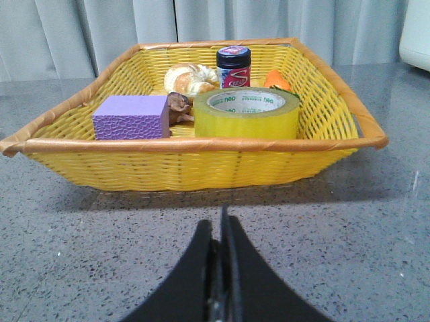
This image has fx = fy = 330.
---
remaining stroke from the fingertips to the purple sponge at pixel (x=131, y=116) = 19 cm
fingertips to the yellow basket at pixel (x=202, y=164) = 15 cm
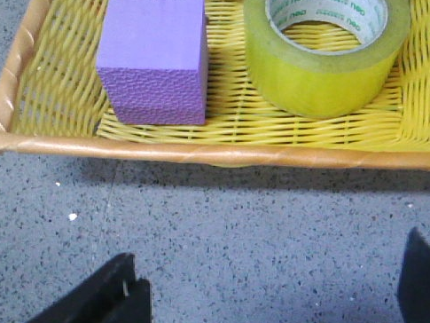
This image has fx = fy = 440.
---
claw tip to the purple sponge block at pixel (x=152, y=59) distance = 18 cm
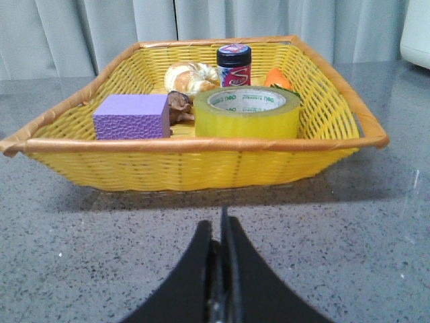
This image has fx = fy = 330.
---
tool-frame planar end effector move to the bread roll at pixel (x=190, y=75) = 4 cm to the left, 1 cm up
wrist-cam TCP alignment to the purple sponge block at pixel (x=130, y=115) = 8 cm to the left, 0 cm up
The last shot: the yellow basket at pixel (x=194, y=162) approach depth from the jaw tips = 14 cm
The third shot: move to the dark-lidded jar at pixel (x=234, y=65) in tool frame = 2 cm to the right, 3 cm up, 36 cm forward
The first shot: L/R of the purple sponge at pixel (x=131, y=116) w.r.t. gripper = left
